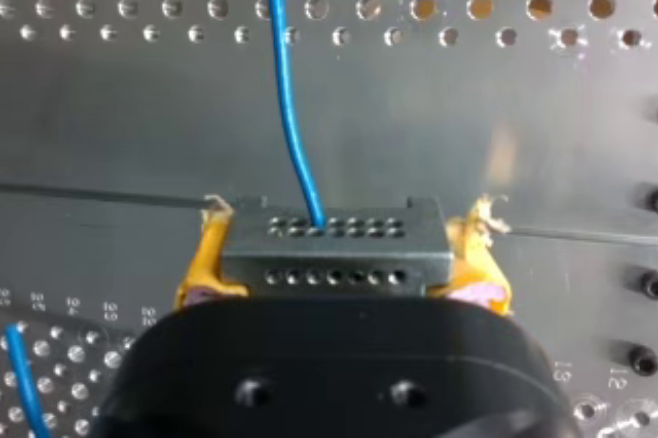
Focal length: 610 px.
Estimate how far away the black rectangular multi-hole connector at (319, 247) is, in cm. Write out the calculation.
Actual span ≈ 4.1 cm
Edges: (225, 247), (449, 247)
Span in pixels = 449 - 225 = 224 px
Depth = focal length × actual span / span in pixels = 610 × 4.1 / 224 = 11.2 cm
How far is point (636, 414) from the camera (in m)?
0.236
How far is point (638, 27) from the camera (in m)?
0.207
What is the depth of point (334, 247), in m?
0.112
